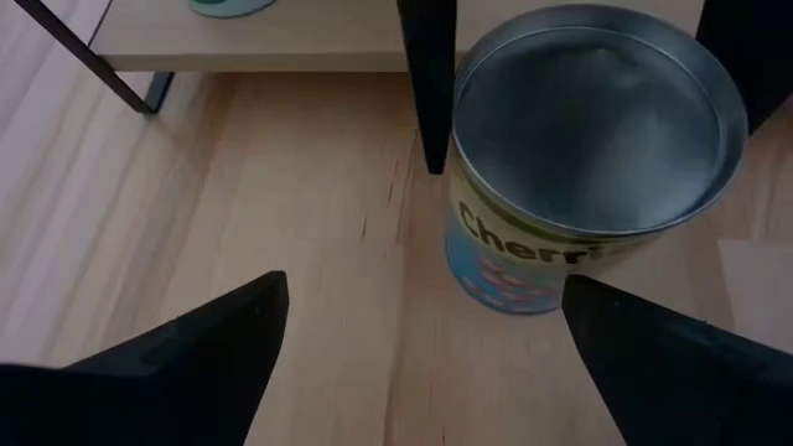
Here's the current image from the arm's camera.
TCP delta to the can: 1 inch right, 2 inches up, 0 inches forward
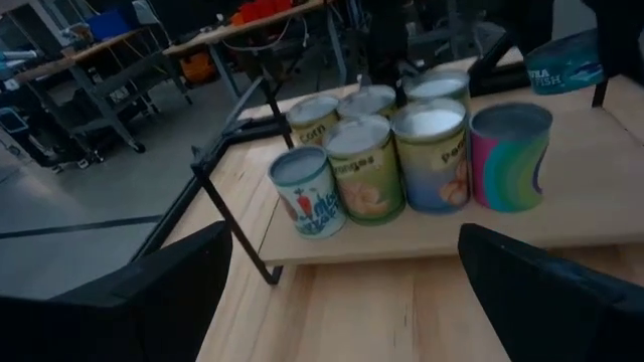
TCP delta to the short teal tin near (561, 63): 7 inches right, 2 inches up, 8 inches forward
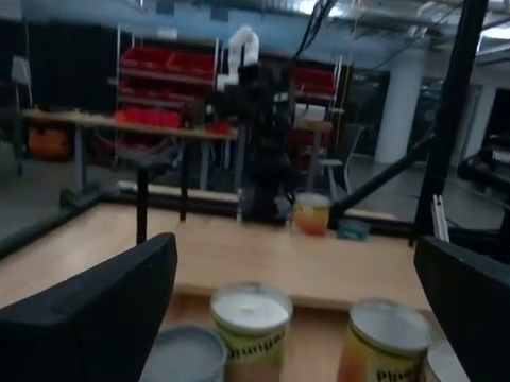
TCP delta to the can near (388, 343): 3 inches right, 5 inches down, 4 inches forward
